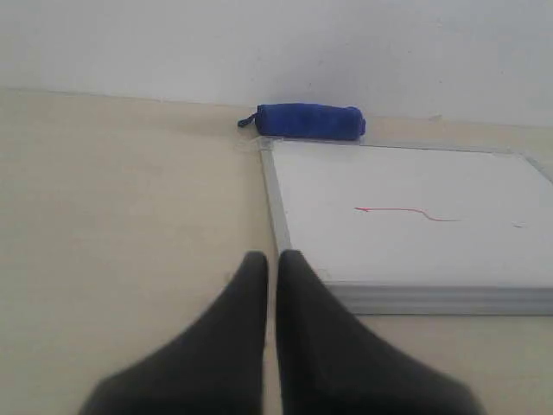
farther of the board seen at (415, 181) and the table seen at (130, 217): board
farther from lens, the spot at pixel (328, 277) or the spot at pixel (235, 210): spot at pixel (235, 210)
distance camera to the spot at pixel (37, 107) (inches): 23.2
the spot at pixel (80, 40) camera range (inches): 23.4
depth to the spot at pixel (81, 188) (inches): 17.5
